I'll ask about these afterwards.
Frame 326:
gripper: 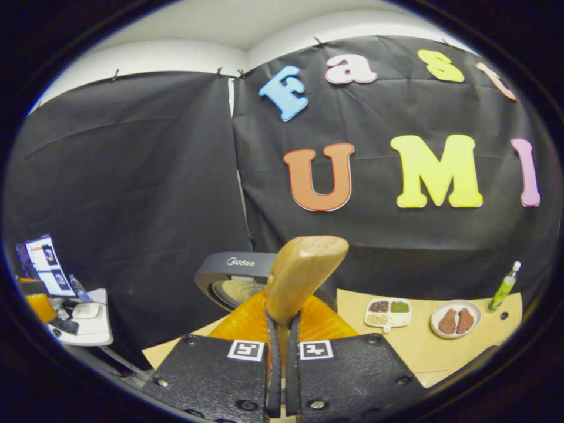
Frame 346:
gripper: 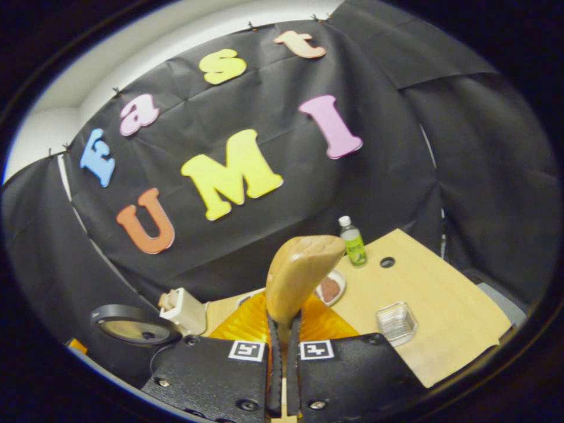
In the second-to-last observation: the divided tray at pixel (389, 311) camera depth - 46.1 centimetres
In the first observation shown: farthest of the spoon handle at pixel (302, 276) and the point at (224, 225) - the point at (224, 225)
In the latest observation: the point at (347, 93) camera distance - 65.1 centimetres
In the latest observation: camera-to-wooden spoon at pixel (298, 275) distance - 8.2 centimetres
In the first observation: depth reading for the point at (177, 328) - 77.3 centimetres
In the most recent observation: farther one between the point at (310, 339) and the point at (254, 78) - the point at (254, 78)
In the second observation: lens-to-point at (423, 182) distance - 75.7 centimetres
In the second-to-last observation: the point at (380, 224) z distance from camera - 64.7 centimetres
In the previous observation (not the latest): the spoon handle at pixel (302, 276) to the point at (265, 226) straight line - 83.8 centimetres
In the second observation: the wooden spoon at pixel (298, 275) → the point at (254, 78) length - 89.9 centimetres
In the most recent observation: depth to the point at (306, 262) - 8.0 centimetres
